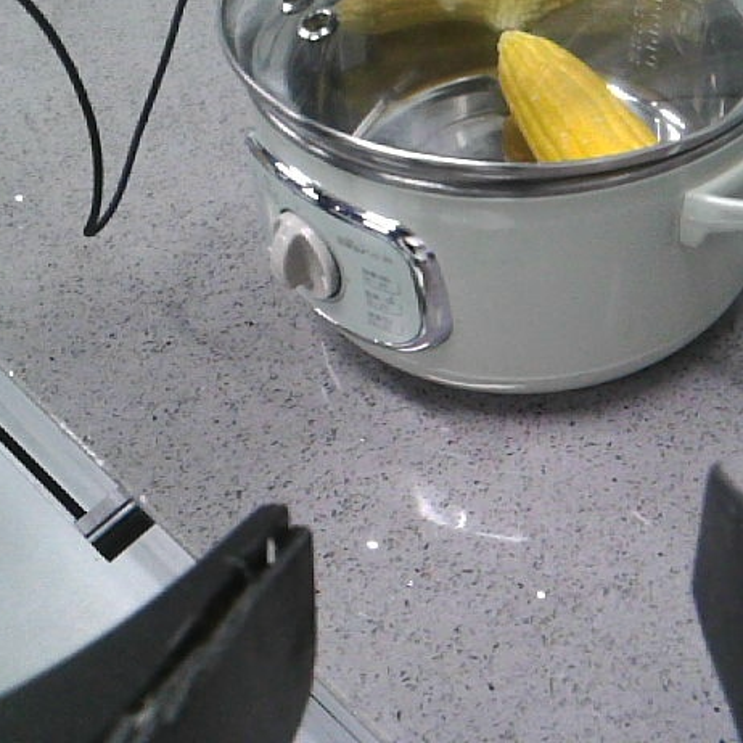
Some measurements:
What two moves in the plane normal to the approach direction would put the TCP in line with the corn at (570, 116) in cm? Answer in a sentence. Shift it 3.5 cm right and 3.8 cm up.
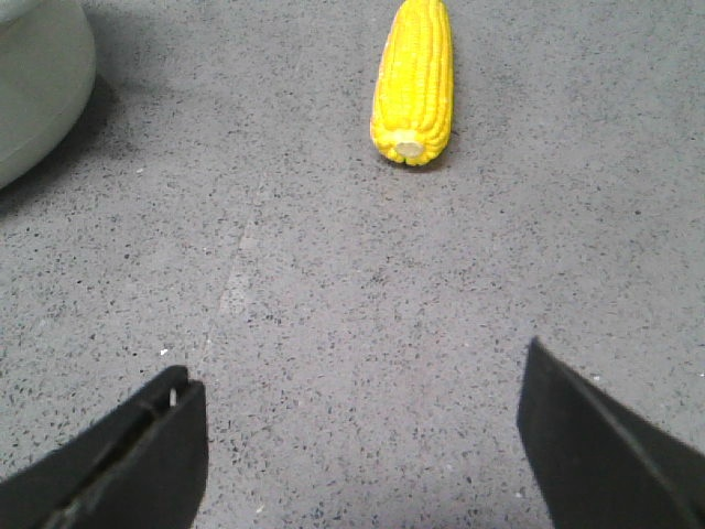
What two moves in the plane normal to the approach direction would put the TCP in line with the corn at (412, 110) in cm? Answer in a sentence. Shift it 3.4 cm right and 3.5 cm up.
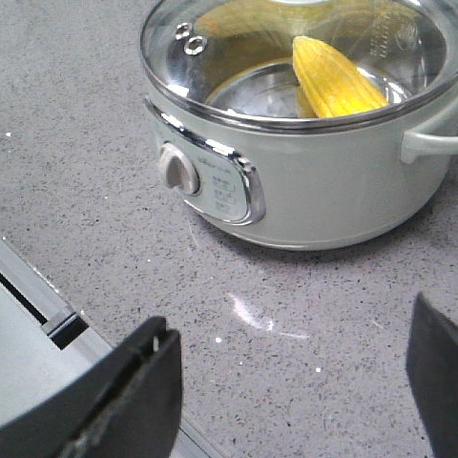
What two moves in the plane normal to the approach direction would put the TCP in line with the corn at (337, 91) in cm? Answer in a sentence. Shift it 3.8 cm right and 3.5 cm up.
